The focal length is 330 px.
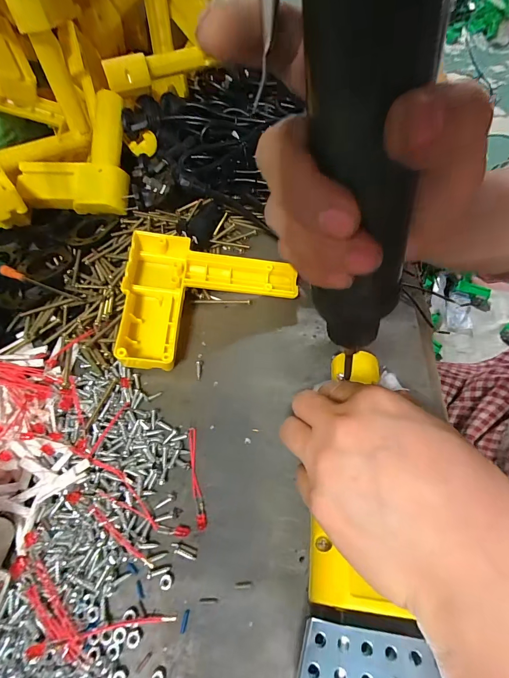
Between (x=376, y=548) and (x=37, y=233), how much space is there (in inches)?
16.59

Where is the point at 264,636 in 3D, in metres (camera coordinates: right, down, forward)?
(0.005, 0.157, 0.172)

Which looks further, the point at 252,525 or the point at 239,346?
the point at 239,346

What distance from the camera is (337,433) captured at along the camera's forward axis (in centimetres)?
14.9

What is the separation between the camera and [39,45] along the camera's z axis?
336mm

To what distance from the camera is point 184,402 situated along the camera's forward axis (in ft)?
0.817

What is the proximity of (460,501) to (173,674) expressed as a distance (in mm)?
169

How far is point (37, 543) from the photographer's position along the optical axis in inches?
7.78

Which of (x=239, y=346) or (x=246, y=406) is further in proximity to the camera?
(x=239, y=346)

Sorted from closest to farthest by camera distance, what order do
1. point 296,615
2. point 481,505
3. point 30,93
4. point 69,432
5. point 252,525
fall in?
point 481,505
point 296,615
point 252,525
point 69,432
point 30,93

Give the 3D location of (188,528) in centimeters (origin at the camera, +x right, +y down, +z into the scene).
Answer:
(-4.1, 11.8, 20.3)

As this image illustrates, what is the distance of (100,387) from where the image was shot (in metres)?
0.256

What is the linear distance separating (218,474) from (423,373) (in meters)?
0.171

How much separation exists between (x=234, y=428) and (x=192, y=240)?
188 mm

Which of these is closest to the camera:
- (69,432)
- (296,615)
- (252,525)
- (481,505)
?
(481,505)

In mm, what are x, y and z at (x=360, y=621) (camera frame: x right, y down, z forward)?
(44, 117, 135)

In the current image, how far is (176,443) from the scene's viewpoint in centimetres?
22.9

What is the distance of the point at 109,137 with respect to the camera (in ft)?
1.213

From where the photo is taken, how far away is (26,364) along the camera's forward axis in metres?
0.268

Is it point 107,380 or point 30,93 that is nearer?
point 107,380

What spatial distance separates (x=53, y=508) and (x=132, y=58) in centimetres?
44.6

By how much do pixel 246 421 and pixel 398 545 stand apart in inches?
5.08

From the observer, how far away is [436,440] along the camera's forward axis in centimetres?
13.7
